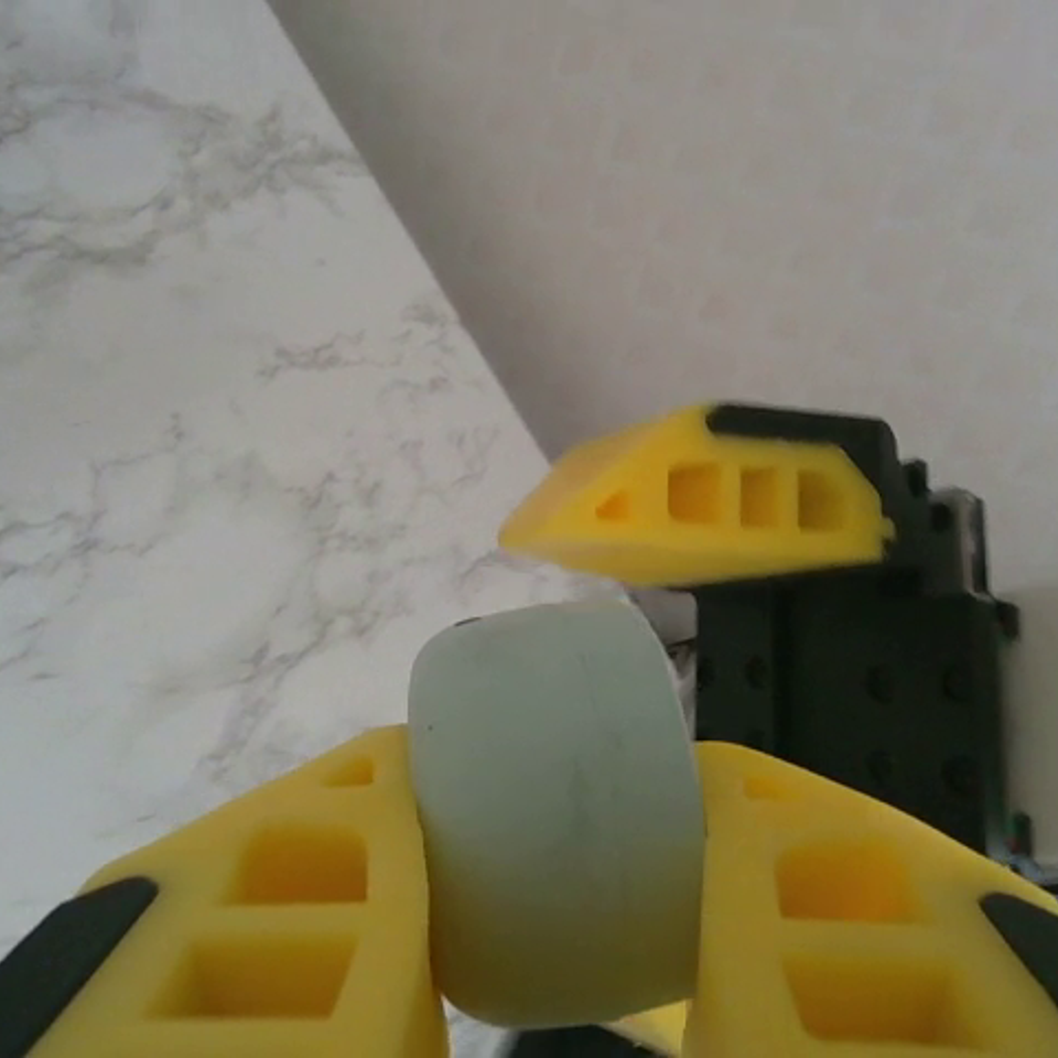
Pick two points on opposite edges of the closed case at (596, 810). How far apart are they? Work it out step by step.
Actual size ≈ 2.2 cm
Endpoints: (423, 831), (699, 798)
Apparent size = √((699 - 423)² + (831 - 798)²) = 278 px
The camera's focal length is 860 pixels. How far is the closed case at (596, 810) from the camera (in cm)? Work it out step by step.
Distance from the camera = focal length × actual size / apparent size = 860 × 2.2 / 278 = 6.8 cm
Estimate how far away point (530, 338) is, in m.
0.703
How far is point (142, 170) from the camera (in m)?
0.463
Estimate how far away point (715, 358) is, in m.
0.649
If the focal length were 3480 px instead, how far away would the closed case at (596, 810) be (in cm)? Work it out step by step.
Distance from the camera = focal length × actual size / apparent size = 3480 × 2.2 / 278 = 27.5 cm
